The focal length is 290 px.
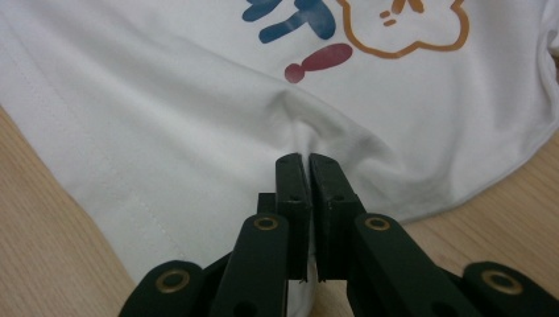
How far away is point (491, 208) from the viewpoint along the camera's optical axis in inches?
3.91

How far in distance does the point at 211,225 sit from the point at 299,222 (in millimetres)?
38

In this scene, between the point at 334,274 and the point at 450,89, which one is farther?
the point at 450,89

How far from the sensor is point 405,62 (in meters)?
0.13

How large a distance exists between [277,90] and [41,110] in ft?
0.32

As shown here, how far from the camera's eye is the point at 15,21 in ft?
0.45

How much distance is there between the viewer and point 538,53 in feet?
0.42

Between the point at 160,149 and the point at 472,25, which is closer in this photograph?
the point at 160,149

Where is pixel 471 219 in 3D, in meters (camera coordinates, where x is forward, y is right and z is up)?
(0.099, 0.067, -0.021)

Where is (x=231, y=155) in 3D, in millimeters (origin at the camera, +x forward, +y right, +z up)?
(108, -18, 1)

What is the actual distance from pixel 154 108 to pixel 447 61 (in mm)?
132

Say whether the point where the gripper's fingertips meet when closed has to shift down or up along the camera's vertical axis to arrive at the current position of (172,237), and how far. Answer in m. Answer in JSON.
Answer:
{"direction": "down", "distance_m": 0.021}

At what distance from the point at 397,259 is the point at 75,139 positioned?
0.12 metres

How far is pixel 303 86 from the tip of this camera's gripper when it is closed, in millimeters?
39

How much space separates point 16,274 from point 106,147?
58 millimetres

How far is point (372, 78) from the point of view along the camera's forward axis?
12.6 cm

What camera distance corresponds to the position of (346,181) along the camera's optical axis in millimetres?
82

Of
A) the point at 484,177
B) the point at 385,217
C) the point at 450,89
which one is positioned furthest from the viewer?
the point at 450,89

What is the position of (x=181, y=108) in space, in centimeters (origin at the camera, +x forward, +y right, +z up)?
(11.6, -4.0, 2.0)

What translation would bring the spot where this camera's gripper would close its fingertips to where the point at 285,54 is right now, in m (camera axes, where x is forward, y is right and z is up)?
(0.018, -0.006, 0.054)

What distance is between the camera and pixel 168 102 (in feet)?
0.39

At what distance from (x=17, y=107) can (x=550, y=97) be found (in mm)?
222

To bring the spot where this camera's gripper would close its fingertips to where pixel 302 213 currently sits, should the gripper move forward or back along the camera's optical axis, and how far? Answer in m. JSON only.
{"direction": "back", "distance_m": 0.038}

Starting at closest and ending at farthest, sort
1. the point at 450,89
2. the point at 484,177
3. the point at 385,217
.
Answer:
1. the point at 385,217
2. the point at 484,177
3. the point at 450,89

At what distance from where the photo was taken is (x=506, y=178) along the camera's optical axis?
0.10 m

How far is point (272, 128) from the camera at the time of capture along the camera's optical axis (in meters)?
0.11

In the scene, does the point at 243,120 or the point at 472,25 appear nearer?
the point at 243,120
